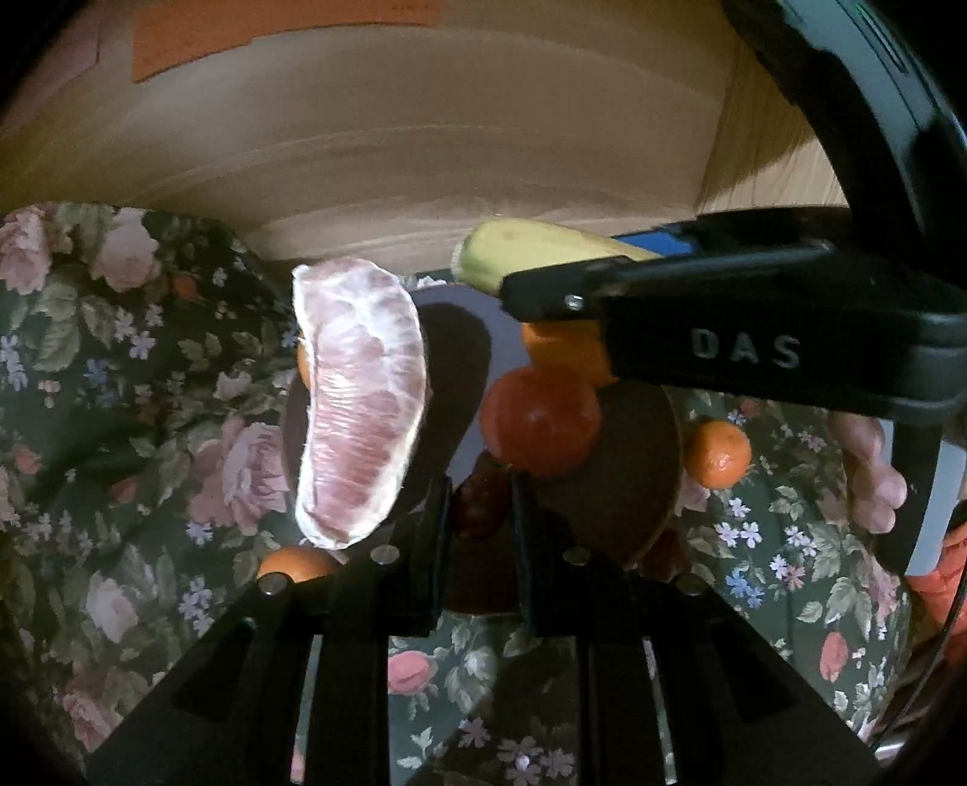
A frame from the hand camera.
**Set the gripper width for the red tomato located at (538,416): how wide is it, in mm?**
49 mm

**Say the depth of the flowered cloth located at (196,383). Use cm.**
16.9 cm

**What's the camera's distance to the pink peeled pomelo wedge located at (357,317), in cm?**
12.6 cm

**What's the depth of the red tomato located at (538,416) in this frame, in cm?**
13.7 cm

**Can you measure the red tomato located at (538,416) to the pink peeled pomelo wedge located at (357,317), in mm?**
75 mm

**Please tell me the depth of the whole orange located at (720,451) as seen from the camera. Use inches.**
6.0 in

